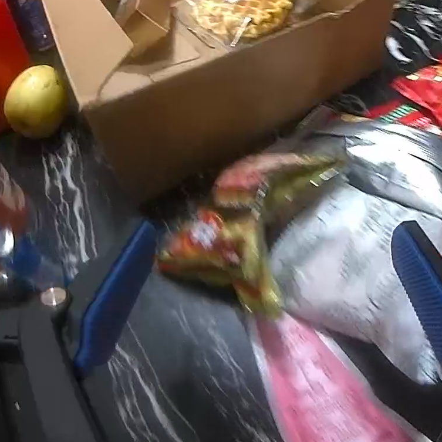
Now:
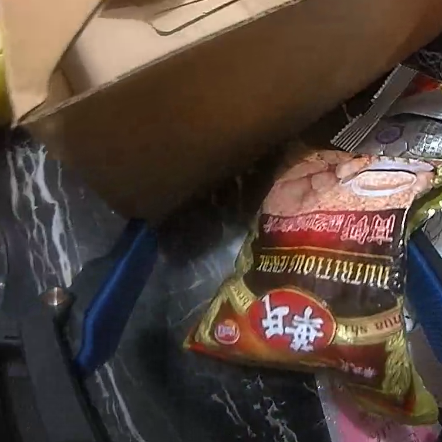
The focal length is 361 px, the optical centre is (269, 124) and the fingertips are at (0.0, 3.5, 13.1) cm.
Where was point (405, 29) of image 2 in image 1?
[313, 76]
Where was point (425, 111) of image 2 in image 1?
[327, 130]
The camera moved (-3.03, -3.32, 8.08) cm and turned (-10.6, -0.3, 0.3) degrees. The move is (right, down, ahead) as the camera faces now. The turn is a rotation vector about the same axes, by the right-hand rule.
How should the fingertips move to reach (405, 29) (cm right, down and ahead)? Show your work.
Match in image 1: (313, 76)
Lens distortion: too large to triangulate
Depth ≈ 14.6 cm
Right of the camera ≈ 6.0 cm
Down from the camera ≈ -4.2 cm
Offset = (right, down, depth) − fingertips = (6.0, -4.2, 14.6) − (0.0, 3.5, 13.1) = (6.0, -7.7, 1.5) cm
Between the fingers? no
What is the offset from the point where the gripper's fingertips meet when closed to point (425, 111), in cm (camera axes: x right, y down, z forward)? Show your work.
Match in image 1: (327, 130)
Lens distortion: too large to triangulate
Depth ≈ 14.7 cm
Right of the camera ≈ 6.8 cm
Down from the camera ≈ -0.6 cm
Offset = (right, down, depth) − fingertips = (6.8, -0.6, 14.7) − (0.0, 3.5, 13.1) = (6.8, -4.1, 1.6) cm
Between the fingers? no
